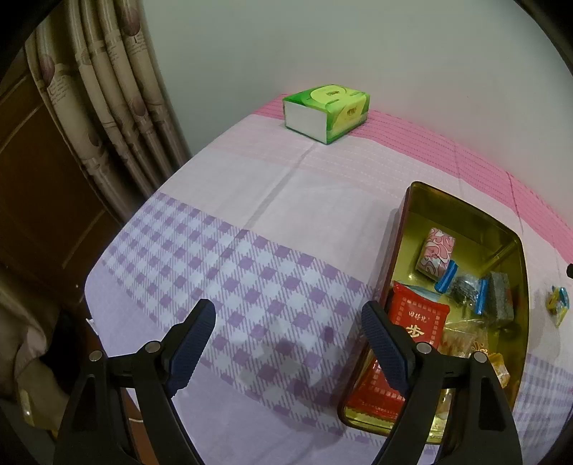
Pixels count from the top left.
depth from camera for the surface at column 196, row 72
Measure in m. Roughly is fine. 0.51 metres.
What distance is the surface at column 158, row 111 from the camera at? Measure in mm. It's roughly 638 millimetres from the lens.
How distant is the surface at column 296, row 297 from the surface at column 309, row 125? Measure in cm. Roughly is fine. Just about 27 centimetres.
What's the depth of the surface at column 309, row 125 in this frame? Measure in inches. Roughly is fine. Estimated at 12 inches.
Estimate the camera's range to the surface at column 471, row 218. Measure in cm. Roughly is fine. Depth: 19 centimetres.
